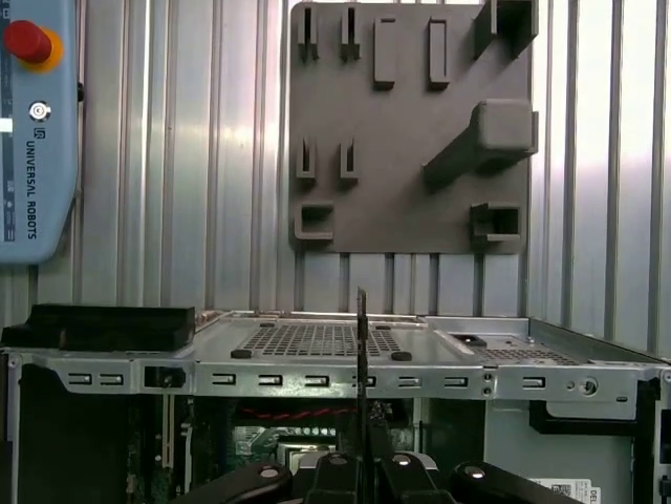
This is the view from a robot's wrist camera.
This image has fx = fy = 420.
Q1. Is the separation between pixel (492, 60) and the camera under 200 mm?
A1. nope

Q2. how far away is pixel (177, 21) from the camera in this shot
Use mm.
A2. 363 mm

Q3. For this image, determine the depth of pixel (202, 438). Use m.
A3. 0.297 m

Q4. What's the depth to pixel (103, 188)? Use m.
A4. 0.363 m

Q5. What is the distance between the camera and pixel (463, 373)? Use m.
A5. 0.197 m

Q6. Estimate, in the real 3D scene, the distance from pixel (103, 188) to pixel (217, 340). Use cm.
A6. 21.2 cm

